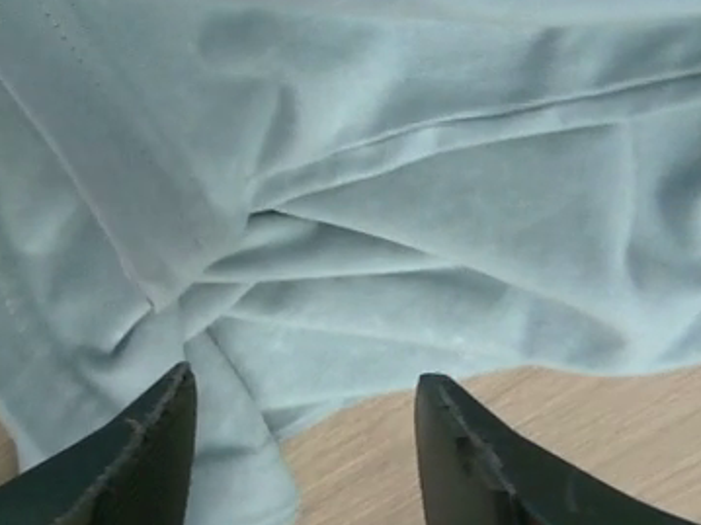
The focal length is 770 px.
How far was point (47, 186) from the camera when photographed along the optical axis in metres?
0.19

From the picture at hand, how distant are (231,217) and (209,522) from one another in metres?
0.09

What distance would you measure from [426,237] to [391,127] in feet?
0.10

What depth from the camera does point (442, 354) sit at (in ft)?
0.76

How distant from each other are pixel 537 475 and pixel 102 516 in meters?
0.05

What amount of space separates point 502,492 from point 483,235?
0.12 metres

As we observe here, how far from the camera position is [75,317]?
0.21 metres

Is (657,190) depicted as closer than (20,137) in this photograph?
No

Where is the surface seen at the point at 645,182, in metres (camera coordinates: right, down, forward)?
(0.078, -0.021, 0.206)

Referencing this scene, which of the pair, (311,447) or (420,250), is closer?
(420,250)

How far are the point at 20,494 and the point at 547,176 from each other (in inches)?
6.04

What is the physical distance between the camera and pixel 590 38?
19.1 centimetres

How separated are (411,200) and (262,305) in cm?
5.3

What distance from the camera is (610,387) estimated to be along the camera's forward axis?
0.27 meters

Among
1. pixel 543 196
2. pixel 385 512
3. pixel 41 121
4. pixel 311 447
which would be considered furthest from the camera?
pixel 385 512

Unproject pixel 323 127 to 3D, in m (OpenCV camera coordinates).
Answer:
(-0.007, -0.034, 0.195)

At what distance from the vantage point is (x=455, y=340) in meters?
0.22

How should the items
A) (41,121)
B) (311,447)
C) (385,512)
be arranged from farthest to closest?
(385,512) → (311,447) → (41,121)

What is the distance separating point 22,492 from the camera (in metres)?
0.09

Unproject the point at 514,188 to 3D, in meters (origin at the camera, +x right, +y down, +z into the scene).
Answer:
(0.043, -0.019, 0.201)

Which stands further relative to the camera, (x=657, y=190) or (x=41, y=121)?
(x=657, y=190)

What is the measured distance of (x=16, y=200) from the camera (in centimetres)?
19.1

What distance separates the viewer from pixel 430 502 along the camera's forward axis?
0.13m
